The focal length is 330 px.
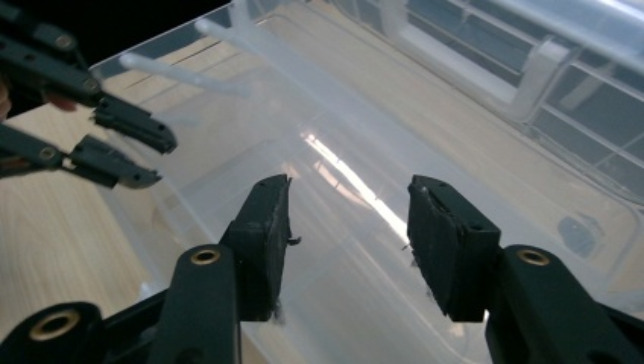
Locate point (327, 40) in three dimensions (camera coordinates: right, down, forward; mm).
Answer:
(9, -222, 516)

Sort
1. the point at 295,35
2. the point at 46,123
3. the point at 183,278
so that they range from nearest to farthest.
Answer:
the point at 183,278 < the point at 46,123 < the point at 295,35

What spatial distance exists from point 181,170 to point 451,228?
35.9 cm

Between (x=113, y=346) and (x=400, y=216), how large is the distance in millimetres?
321

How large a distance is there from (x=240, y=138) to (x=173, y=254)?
6.12 inches

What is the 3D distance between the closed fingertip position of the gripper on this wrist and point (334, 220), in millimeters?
239

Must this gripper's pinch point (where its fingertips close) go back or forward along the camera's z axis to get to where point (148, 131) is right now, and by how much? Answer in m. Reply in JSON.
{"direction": "forward", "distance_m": 0.064}

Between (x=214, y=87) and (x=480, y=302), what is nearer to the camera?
(x=480, y=302)

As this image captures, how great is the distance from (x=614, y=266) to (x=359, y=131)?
11.74 inches

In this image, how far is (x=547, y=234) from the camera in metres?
0.343

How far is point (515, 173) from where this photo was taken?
0.384 meters

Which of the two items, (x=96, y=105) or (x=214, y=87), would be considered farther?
(x=214, y=87)

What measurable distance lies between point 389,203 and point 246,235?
0.304m

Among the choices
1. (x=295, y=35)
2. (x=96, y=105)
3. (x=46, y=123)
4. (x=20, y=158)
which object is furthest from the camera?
(x=295, y=35)

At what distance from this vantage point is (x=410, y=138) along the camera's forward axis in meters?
0.412

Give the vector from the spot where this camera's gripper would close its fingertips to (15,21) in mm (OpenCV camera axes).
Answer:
(-156, -83, 46)

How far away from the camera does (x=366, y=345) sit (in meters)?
0.285

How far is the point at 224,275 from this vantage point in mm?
62

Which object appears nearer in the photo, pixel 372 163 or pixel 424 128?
pixel 372 163

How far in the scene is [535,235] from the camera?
1.122 feet

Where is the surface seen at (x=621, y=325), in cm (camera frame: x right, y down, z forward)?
(5.5, 2.6, 6.0)

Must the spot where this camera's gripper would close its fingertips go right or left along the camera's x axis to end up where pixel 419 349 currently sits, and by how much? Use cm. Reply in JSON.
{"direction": "right", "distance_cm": 7.6}

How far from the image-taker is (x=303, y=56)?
0.493 meters

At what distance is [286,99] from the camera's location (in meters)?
0.444

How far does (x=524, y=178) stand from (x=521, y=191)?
2.0 centimetres

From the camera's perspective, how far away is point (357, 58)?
0.493m

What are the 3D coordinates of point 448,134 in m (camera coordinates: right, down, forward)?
(0.161, -0.060, 0.417)
